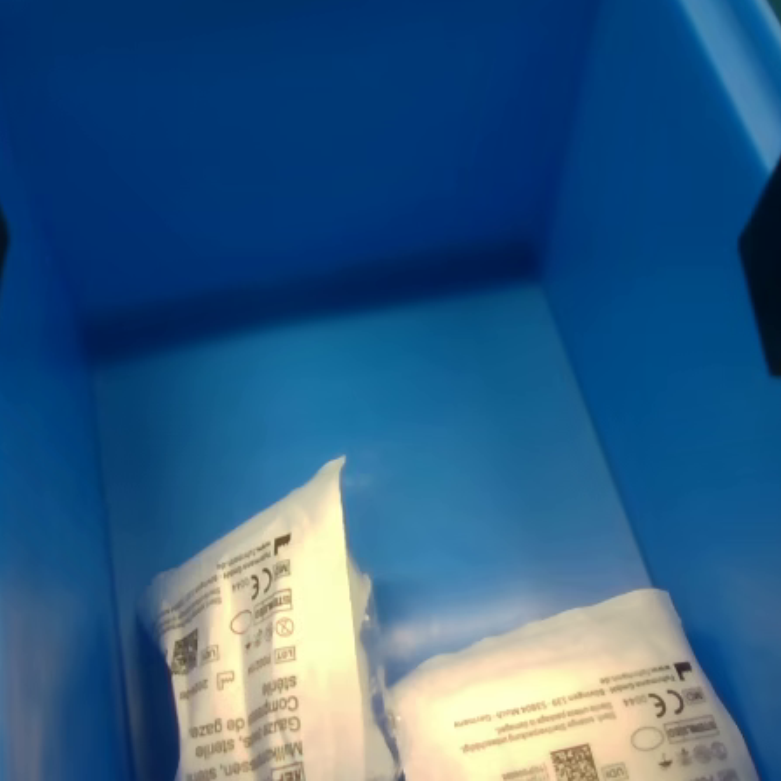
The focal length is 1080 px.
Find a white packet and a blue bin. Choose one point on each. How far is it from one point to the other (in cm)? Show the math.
White packet: at (598, 692), depth ≈ 21.6 cm
Blue bin: at (392, 205), depth ≈ 28.3 cm
Difference in the image plane ≈ 11.4 cm
Depth difference = 28.3 - 21.6 = 6.7 cm
Straight-line distance = √(difference in the image plane² + depth difference²) = √(11.4² + 6.7²) = 13.2 cm
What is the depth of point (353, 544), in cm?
26.5
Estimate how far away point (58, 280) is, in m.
0.26
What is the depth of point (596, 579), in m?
0.26
